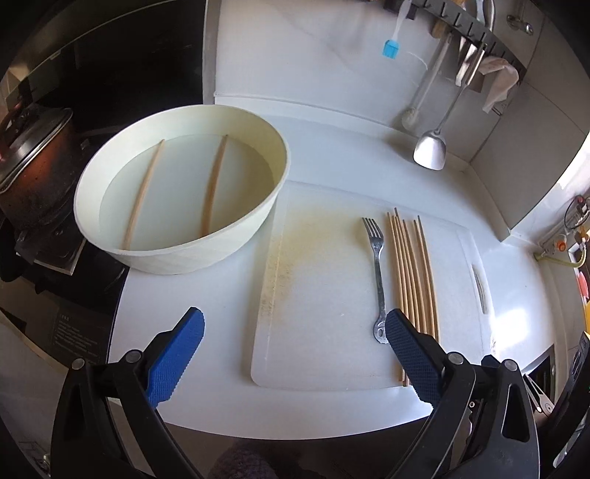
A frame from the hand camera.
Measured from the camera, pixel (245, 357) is 0.190 metres away.
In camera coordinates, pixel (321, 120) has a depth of 0.462 metres.
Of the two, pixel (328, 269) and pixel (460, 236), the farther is pixel (460, 236).
